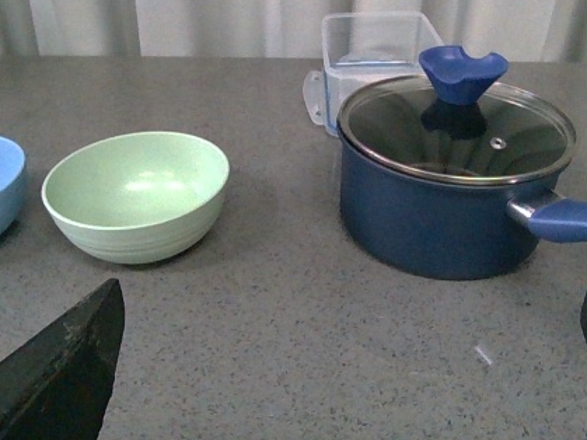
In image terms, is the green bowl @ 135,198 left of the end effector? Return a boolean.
true
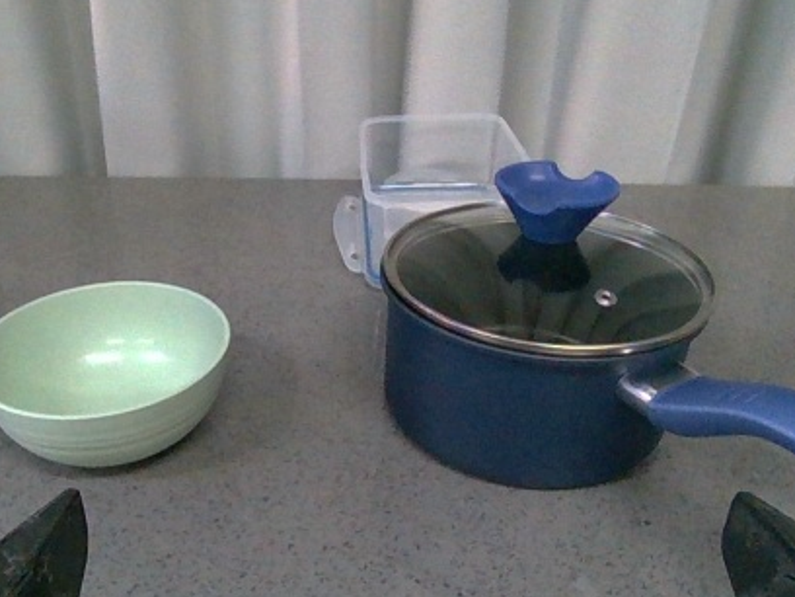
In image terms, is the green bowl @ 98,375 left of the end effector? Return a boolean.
true
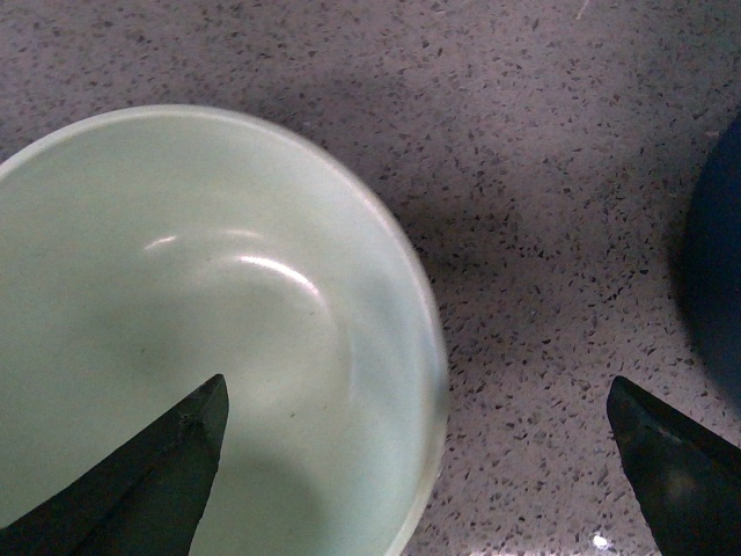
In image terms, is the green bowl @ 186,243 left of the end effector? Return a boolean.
true
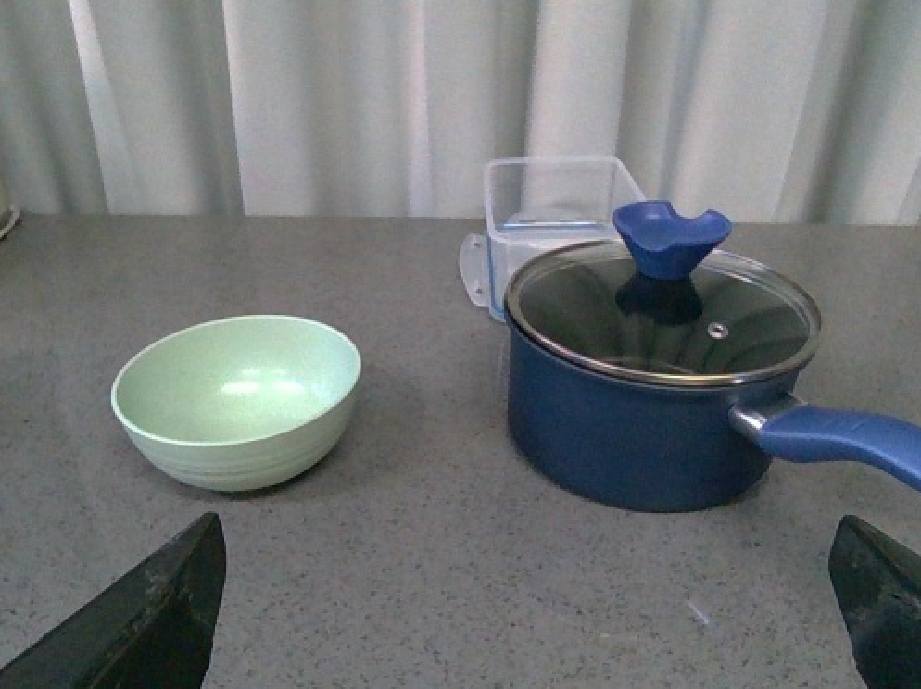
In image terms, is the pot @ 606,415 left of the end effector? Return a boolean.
false
